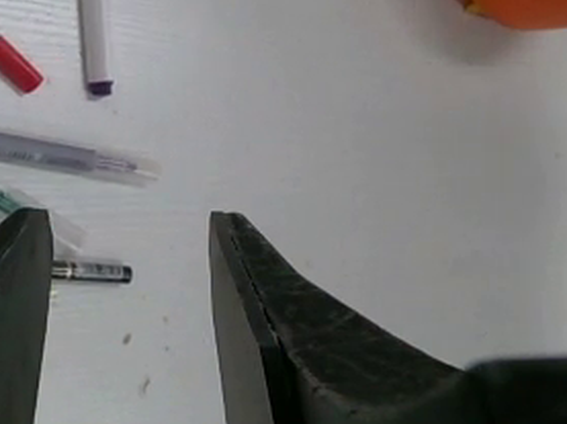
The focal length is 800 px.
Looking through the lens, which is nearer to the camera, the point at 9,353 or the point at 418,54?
the point at 9,353

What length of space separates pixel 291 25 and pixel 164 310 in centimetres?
18.3

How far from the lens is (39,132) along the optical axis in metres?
0.370

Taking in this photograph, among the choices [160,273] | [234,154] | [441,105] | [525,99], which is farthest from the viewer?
[525,99]

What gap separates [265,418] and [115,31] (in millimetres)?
347

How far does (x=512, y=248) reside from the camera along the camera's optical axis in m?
0.621

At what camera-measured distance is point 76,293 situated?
0.387 metres

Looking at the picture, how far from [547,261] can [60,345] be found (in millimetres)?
408

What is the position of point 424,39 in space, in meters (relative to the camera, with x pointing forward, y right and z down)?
(0.553, 0.094, -0.117)

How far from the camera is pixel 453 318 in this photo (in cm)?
57.8

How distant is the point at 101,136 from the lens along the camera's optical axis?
393 mm

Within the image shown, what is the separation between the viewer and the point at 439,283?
567mm

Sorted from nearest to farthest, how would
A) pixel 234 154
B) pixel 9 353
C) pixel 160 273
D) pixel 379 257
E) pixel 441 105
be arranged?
pixel 9 353, pixel 160 273, pixel 234 154, pixel 379 257, pixel 441 105

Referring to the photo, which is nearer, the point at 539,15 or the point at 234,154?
the point at 234,154

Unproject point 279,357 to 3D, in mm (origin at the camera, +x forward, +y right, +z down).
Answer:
(82, -1, 14)

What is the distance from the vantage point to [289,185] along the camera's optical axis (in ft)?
1.563

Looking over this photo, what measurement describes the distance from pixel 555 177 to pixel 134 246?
0.382 meters

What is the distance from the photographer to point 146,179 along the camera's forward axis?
41.1cm

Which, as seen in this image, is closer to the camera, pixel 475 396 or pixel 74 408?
pixel 475 396

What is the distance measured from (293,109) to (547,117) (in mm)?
261

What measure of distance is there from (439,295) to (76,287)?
272mm

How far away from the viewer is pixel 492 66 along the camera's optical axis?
1.980 feet

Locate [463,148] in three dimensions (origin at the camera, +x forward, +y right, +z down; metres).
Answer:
(0.582, 0.123, -0.045)
